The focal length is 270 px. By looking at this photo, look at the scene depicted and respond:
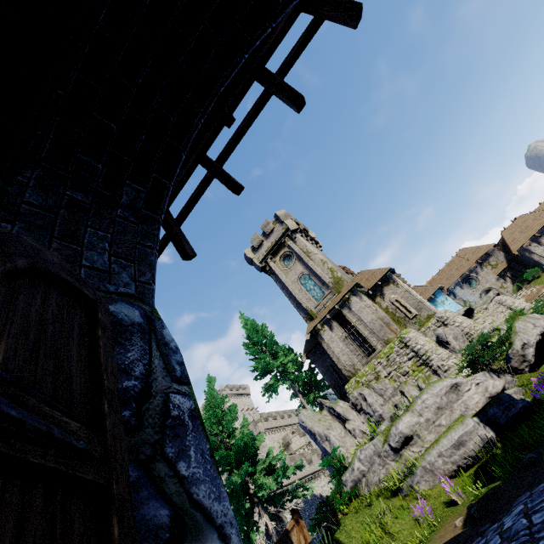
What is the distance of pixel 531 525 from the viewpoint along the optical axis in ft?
12.2

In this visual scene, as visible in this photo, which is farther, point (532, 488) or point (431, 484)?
point (431, 484)

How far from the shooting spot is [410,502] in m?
8.51

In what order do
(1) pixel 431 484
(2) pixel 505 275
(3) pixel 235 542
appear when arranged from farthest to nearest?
(2) pixel 505 275
(1) pixel 431 484
(3) pixel 235 542

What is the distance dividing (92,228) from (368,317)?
23946 millimetres

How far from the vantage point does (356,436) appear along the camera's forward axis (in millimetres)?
18969

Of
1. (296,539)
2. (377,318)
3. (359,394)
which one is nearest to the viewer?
(296,539)

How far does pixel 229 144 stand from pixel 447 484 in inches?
403

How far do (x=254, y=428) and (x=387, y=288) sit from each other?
4755 cm

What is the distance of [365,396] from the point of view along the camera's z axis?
1941 centimetres

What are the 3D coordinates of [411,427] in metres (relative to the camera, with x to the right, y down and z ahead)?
(5.22, 5.82, 10.15)

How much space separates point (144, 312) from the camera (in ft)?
5.74

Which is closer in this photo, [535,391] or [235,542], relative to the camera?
[235,542]

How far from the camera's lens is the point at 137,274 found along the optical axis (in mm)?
1969

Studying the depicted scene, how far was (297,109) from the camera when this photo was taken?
11.2ft

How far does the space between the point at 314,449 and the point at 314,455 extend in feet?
3.99

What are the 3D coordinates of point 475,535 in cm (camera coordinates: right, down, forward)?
(377, 489, 504)

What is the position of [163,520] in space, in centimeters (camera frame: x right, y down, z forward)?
(-38, 87, 96)

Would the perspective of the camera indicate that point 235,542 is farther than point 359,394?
No

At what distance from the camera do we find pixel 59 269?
1.07 meters

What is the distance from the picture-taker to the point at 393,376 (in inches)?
805

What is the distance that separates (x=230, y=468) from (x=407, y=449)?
964 cm

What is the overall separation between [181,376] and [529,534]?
5.29 meters
